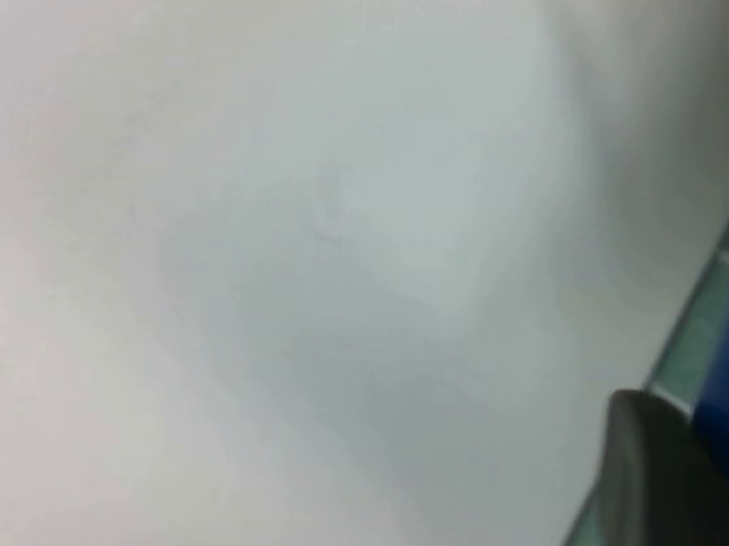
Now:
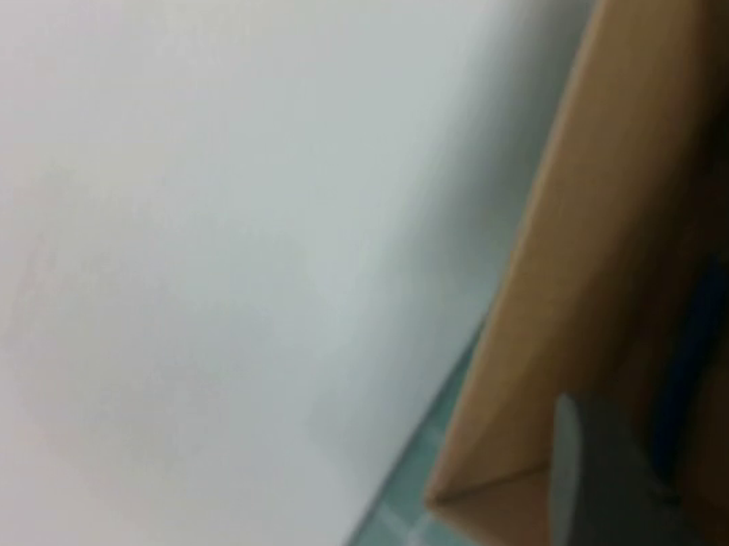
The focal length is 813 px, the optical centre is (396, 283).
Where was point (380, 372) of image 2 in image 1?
[514, 418]
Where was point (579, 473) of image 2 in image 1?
on the gripper
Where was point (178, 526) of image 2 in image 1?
out of view
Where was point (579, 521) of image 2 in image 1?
on the gripper
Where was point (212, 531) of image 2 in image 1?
out of view
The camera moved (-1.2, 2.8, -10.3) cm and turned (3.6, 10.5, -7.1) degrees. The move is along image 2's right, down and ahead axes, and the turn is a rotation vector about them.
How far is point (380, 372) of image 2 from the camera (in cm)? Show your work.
In image 1: (514, 418)
Lens distortion: small
With the camera's turn undone = (514, 418) rotated by (-3.6, -10.5, 7.1) degrees = (344, 474)
Parallax in y = 474 − 372 = 102 px
Pixels from centre = 474 − 283 = 191 px
Depth = (focal length × move down − pixels from centre × move ahead) ÷ parallax = (813 × 2.8 − 191 × (-10.3)) ÷ 102 = (2276.4 − (-1967.3)) ÷ 102 = 4243.7 ÷ 102 = 41.6 cm
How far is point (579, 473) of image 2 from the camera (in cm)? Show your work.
In image 1: it moves with the camera, so can't triangulate
Depth by eye ≈ 8.3 cm
